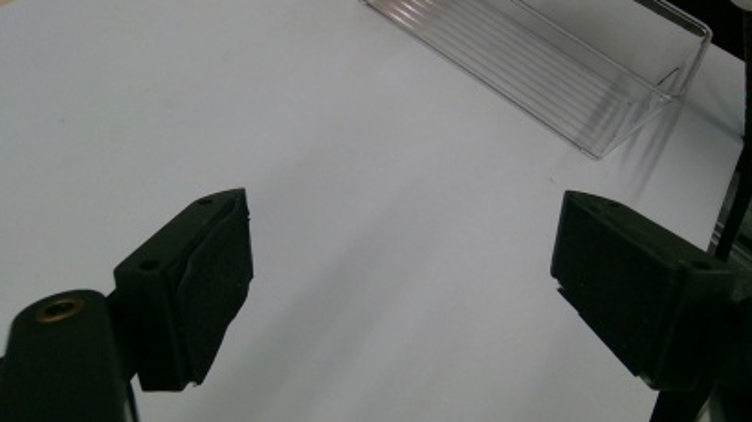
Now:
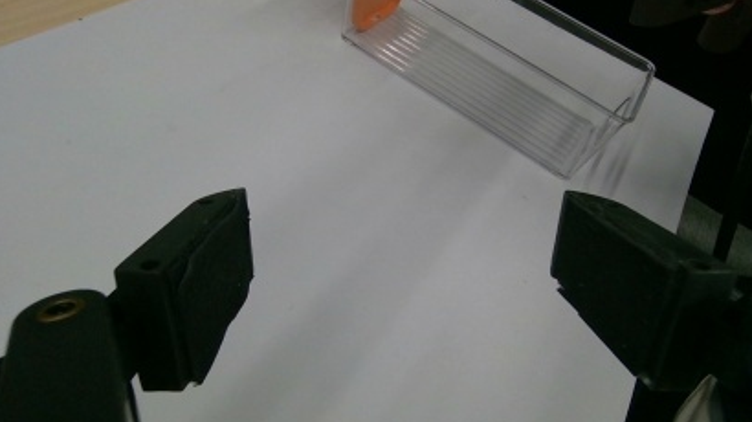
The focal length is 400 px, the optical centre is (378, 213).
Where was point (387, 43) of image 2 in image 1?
[405, 2]
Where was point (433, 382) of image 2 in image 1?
[440, 382]
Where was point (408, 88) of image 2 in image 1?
[426, 55]
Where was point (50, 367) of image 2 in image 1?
on the gripper
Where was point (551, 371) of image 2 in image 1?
[567, 373]
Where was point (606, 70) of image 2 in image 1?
[651, 33]
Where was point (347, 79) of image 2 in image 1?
[359, 45]
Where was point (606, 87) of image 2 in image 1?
[650, 53]
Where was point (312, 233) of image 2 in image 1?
[316, 219]
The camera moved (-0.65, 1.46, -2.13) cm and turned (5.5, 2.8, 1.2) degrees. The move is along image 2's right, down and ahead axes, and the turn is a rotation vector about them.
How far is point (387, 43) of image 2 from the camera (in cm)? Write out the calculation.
Match in image 1: (405, 2)
Lens distortion: small
Without the rotation = (405, 2) rotated by (-5.5, -2.8, -1.2) degrees = (381, 49)
Parallax in x = 381 − 387 = -6 px, too small to triangulate
Depth by eye ≈ 39.4 cm
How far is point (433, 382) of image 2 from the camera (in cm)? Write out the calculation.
Match in image 1: (440, 382)
Lens distortion: small
Without the rotation = (440, 382) rotated by (-5.5, -2.8, -1.2) degrees = (427, 427)
Parallax in y = 427 − 382 = 45 px
Pixels from centre = 427 − 213 = 214 px
Depth = (focal length × move down − pixels from centre × move ahead) / parallax = (400 × 1.46 − 214 × (-2.13)) / 45 = (584 − (-455.82)) / 45 = 1039.82 / 45 = 23.1 cm
